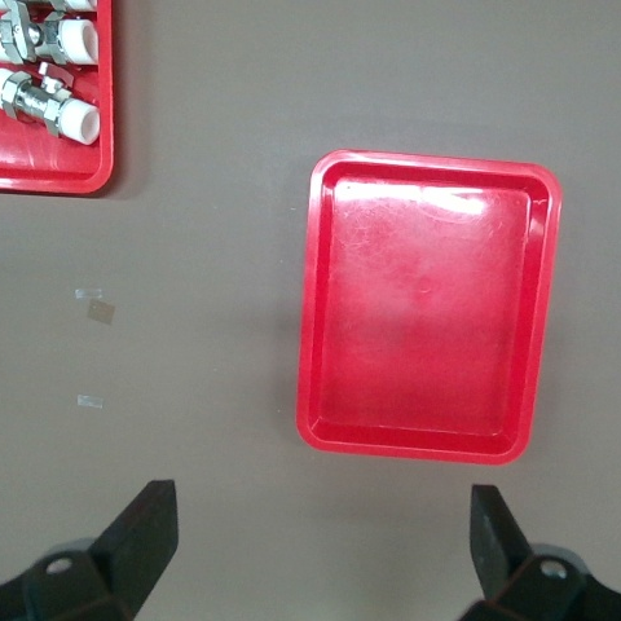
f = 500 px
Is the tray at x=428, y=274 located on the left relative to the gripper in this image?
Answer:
No
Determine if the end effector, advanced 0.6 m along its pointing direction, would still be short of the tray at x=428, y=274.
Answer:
No
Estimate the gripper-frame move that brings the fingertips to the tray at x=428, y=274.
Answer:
Right by 0.090 m, then up by 0.055 m, then forward by 0.406 m
